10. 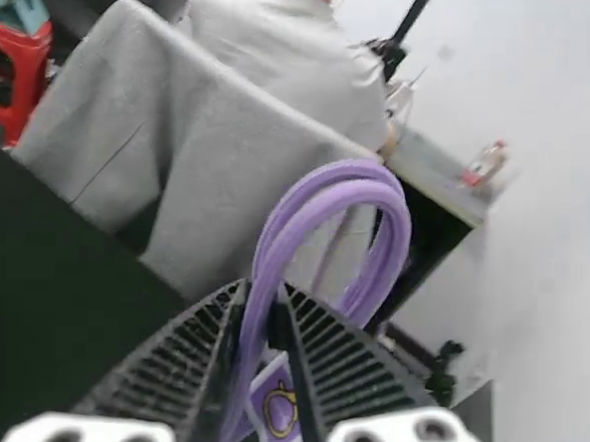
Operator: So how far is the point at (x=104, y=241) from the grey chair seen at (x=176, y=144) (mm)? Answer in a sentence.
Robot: It comes to 157 millimeters.
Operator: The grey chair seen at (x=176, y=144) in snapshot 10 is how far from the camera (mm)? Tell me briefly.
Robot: Estimated at 616 millimeters.
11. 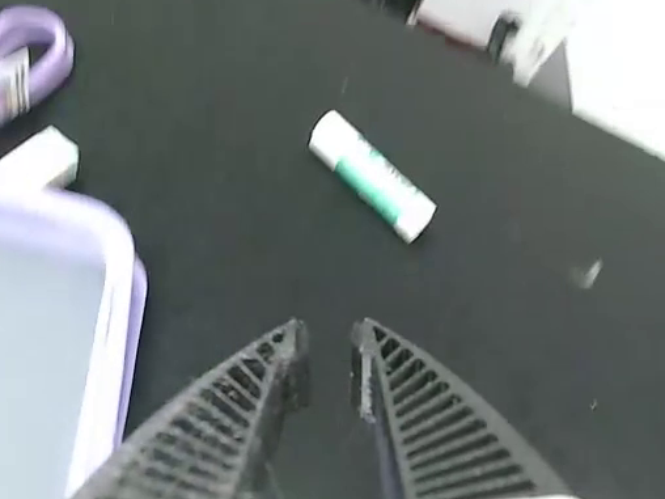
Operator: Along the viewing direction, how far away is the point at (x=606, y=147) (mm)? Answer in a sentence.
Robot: It's about 428 millimeters away.
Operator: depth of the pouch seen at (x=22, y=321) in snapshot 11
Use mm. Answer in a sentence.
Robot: It's roughly 232 millimeters from the lens.
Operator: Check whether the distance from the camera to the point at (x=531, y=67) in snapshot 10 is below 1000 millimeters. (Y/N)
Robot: N
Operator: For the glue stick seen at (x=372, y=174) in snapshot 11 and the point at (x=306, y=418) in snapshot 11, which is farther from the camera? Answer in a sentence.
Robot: The glue stick seen at (x=372, y=174) in snapshot 11, it's more distant.
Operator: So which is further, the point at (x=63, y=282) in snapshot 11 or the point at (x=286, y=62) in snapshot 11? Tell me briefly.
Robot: The point at (x=286, y=62) in snapshot 11, I'd say.
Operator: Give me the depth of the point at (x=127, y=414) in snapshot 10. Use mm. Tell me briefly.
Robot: About 82 millimeters.
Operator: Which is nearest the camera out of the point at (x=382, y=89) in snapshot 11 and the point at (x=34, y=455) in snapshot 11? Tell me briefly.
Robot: Looks like the point at (x=34, y=455) in snapshot 11.
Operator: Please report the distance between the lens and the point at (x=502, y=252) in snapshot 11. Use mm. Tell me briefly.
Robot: Around 336 millimeters.
